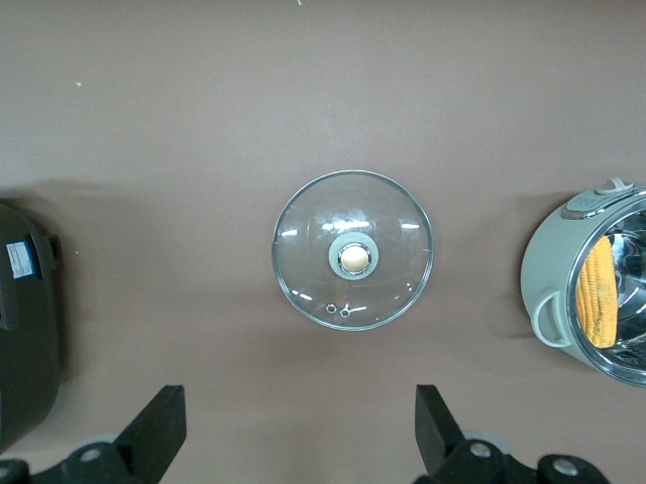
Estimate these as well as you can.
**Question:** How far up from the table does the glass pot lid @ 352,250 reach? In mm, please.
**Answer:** Around 56 millimeters

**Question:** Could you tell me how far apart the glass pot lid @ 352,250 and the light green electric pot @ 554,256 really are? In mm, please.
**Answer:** Around 259 millimeters

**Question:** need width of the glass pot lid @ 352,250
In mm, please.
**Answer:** Around 238 millimeters

